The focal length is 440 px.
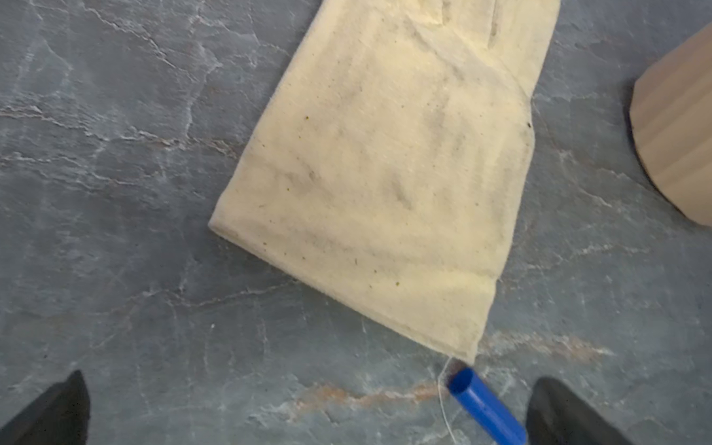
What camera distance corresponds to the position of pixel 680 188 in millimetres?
289

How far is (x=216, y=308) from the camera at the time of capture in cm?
18.1

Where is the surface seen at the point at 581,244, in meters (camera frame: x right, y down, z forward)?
(0.123, 0.009, 0.271)

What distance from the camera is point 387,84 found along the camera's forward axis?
0.23 meters

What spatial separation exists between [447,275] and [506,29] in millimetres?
148

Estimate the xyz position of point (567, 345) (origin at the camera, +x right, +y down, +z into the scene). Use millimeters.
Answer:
(105, 56, 253)

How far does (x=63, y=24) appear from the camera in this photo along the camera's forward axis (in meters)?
0.17

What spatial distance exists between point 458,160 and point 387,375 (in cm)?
10.3

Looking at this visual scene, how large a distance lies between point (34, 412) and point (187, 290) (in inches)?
3.79

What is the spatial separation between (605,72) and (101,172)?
1.029 feet

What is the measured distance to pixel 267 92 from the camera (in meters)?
0.21

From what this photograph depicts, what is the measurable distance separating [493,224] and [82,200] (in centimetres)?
18.8

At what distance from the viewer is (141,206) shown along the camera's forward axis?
0.17m

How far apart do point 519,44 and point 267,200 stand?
183mm

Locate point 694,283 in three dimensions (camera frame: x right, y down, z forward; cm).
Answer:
(19.9, 3.1, 30.3)

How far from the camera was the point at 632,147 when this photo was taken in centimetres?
30.7

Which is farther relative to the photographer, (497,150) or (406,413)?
(497,150)

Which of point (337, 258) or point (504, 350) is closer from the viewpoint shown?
point (337, 258)

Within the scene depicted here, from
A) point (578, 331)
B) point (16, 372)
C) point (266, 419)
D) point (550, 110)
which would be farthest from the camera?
point (550, 110)

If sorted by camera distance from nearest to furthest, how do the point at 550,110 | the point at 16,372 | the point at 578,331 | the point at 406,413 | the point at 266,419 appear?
the point at 16,372, the point at 266,419, the point at 406,413, the point at 578,331, the point at 550,110

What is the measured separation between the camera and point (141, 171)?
176 millimetres

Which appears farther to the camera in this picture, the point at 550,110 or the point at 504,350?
the point at 550,110

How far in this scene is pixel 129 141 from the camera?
6.90 inches
